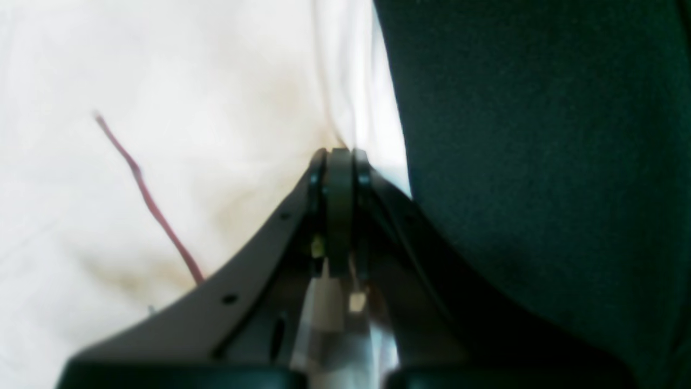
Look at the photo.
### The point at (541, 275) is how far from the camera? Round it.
12 cm.

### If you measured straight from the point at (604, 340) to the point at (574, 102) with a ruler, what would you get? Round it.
10 cm.

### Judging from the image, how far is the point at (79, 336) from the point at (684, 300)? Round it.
27 cm.

